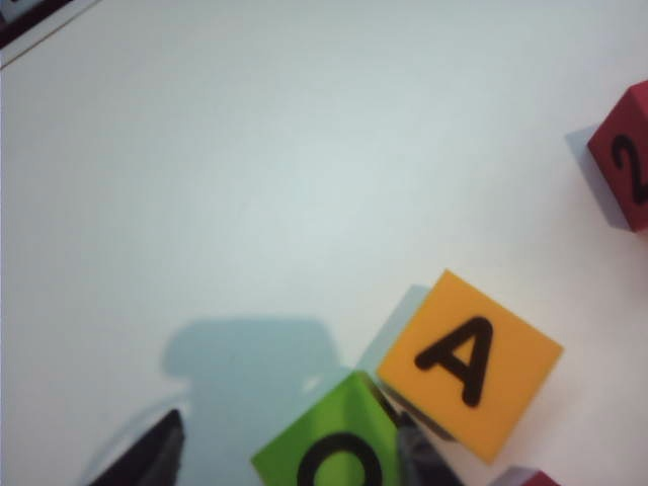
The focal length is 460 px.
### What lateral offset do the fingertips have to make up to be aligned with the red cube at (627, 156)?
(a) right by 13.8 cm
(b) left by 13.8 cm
a

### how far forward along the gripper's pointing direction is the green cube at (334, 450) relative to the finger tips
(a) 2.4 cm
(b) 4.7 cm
b

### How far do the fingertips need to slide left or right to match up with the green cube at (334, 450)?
Right by 0.9 cm

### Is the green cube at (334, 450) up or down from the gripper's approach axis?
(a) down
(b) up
a

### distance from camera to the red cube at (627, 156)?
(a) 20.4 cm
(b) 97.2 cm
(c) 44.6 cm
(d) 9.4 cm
a

